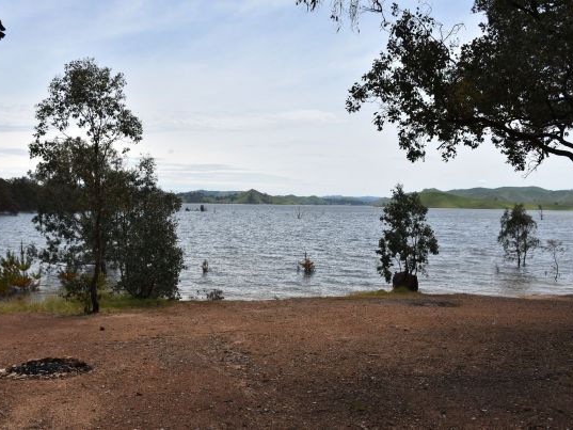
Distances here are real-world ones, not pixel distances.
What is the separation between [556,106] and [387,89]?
14.4ft

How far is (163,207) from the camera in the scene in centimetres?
2485

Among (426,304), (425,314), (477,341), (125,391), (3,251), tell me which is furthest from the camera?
(3,251)

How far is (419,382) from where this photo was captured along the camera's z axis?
32.2ft

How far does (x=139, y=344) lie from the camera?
44.7 ft

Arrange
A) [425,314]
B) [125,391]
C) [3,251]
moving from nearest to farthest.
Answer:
[125,391]
[425,314]
[3,251]

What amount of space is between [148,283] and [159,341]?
10.9m

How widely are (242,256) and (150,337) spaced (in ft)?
154

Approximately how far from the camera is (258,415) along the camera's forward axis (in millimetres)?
8218

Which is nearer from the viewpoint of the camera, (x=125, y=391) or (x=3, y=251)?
(x=125, y=391)

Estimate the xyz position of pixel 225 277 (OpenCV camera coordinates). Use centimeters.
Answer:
(-513, 530, 4351)

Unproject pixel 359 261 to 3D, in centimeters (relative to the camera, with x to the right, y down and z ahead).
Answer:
(818, 531, 5874)

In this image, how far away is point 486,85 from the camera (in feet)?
35.2

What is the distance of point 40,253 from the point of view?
156ft

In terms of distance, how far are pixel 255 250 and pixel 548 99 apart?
5986cm

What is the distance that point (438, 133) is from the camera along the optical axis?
39.5 ft

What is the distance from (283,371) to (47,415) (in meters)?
4.54

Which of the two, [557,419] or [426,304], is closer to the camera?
[557,419]

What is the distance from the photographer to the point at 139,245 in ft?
78.8

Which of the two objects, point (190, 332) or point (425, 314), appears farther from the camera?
point (425, 314)

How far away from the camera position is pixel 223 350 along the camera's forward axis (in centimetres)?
1281

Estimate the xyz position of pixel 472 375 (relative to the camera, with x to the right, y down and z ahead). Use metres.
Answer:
(3.65, 3.15, 10.29)

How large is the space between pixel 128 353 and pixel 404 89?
898cm
